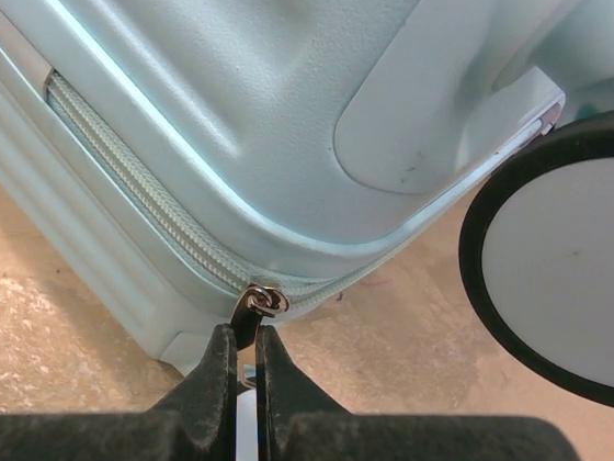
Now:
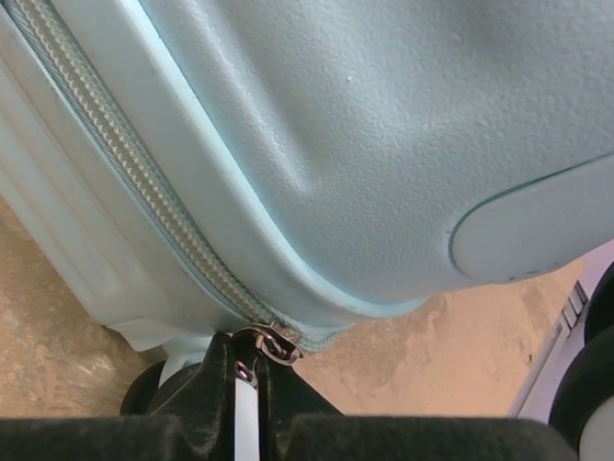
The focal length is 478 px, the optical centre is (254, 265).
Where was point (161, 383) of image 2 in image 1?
hidden
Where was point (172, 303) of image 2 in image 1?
[188, 309]
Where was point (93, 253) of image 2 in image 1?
[130, 287]
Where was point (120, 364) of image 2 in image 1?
hidden
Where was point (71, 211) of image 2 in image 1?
[109, 256]
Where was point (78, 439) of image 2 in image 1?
on the gripper
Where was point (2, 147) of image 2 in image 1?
[60, 222]
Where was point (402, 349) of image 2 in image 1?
[473, 372]
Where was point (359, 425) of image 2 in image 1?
on the gripper
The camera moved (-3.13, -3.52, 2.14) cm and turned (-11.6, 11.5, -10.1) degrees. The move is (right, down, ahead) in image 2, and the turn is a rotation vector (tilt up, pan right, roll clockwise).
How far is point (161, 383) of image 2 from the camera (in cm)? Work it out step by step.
Match in image 1: hidden, so can't triangulate
Depth ≈ 19.6 cm
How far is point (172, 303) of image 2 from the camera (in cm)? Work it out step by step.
Match in image 1: (188, 309)
Lens distortion: small
With the camera's turn undone = (188, 309) rotated by (11.6, -11.5, 10.1) degrees = (87, 190)
Parallax in y = 190 − 303 = -113 px
Pixels from centre = 190 − 265 = -75 px
Depth = (focal length × move down − pixels from centre × move ahead) ÷ parallax = (478 × (-3.52) − (-75) × 2.14) ÷ (-113) = (-1682.56 − (-160.5)) ÷ (-113) = -1522.06 ÷ (-113) = 13.5 cm
